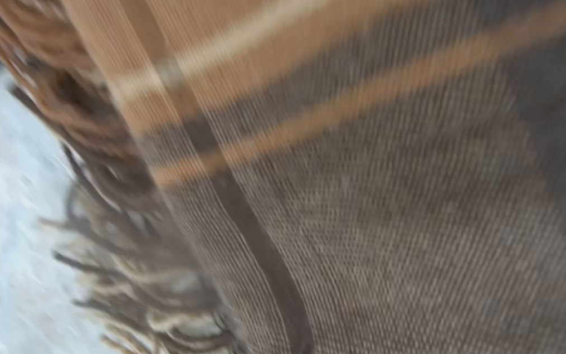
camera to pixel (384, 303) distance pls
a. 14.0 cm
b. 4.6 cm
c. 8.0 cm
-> a. 14.0 cm
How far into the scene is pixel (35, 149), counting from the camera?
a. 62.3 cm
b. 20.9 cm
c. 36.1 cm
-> b. 20.9 cm
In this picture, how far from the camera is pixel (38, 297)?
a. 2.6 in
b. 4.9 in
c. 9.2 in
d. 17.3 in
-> c. 9.2 in
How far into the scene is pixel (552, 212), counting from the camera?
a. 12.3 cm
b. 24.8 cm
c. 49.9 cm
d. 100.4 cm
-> a. 12.3 cm
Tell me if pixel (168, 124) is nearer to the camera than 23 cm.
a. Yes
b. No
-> a. Yes
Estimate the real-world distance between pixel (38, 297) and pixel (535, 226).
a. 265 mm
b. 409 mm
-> a. 265 mm
